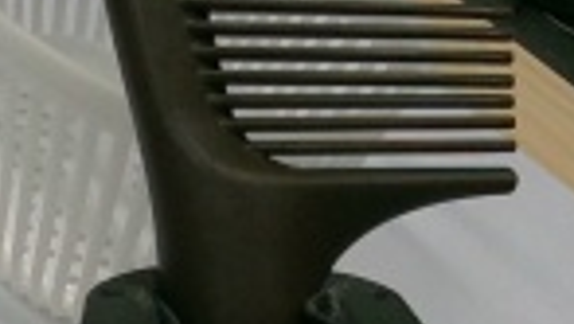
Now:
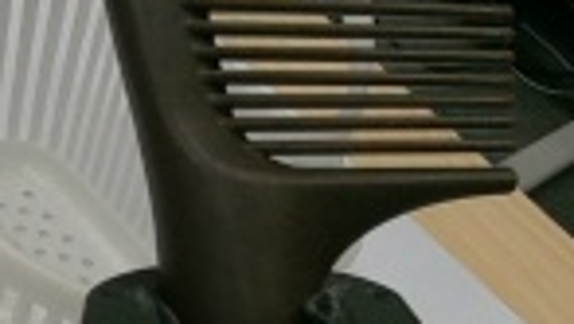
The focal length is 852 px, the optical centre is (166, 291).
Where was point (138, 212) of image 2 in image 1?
hidden
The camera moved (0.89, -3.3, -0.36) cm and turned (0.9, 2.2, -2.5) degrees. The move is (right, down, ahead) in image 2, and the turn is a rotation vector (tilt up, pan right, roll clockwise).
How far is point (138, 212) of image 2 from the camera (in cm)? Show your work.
In image 1: hidden, so can't triangulate
Estimated depth ≈ 28.5 cm
